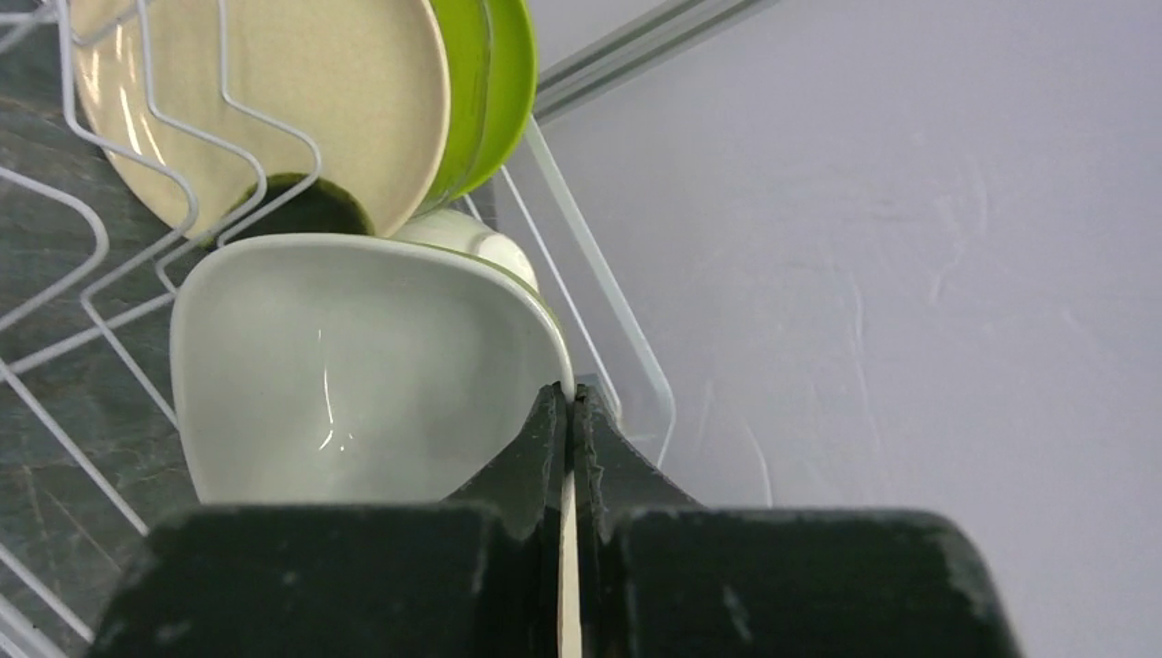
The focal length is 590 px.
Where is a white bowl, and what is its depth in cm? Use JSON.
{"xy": [369, 352], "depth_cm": 17.2}
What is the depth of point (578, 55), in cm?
50.7
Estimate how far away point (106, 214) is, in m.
0.244
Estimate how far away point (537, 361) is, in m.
0.160
